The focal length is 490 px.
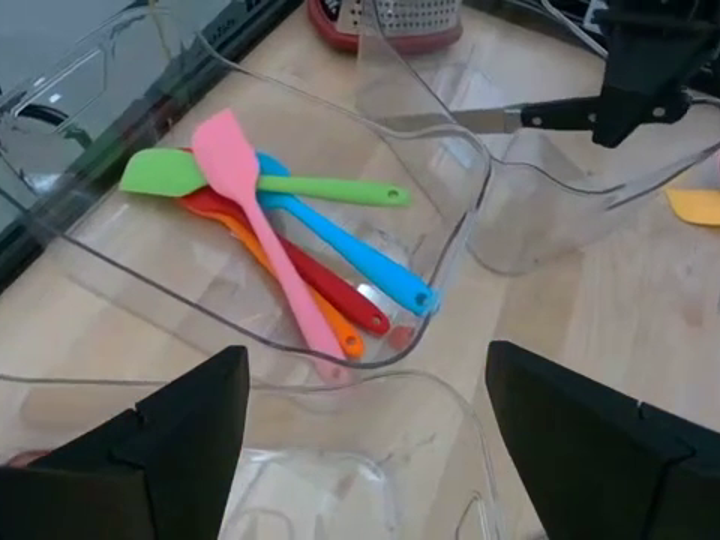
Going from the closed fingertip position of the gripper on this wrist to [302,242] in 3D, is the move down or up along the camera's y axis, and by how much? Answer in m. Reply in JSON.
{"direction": "up", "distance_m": 0.041}

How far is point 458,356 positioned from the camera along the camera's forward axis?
33.1cm

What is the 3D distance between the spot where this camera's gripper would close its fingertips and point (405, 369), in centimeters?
21.3

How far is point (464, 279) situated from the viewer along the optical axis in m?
0.365

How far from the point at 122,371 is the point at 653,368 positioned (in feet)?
1.164

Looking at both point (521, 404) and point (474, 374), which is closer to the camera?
point (521, 404)

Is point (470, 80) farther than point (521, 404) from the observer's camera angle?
Yes

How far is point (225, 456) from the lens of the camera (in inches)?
3.42

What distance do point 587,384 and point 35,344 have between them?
31.3 cm

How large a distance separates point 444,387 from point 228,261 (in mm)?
170

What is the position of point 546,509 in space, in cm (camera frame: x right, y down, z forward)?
(3.2, 4.2, 8.7)

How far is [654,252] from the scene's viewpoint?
41.0 centimetres

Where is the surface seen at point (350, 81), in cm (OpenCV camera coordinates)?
(-1.0, -18.1, 46.8)

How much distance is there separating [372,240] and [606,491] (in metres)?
0.305

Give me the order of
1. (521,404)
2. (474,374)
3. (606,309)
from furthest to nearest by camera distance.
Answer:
(606,309)
(474,374)
(521,404)

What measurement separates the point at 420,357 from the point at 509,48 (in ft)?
1.249

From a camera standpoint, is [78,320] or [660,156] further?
[660,156]

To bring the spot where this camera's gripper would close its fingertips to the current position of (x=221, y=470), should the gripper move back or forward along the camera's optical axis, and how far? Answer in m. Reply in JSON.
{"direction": "back", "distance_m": 0.025}

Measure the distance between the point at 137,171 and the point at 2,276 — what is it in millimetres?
115

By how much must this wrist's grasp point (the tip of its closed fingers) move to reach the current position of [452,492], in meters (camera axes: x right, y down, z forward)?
(0.052, 0.108, 0.173)

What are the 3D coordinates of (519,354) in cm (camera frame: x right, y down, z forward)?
(3.1, 1.7, 9.9)

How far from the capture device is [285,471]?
0.890 ft

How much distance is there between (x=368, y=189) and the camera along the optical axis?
0.321m

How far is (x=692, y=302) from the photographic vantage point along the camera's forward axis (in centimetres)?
38.9

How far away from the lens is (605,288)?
38.3cm

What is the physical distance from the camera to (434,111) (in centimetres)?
34.6

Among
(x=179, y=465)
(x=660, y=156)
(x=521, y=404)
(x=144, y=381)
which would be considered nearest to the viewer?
(x=179, y=465)
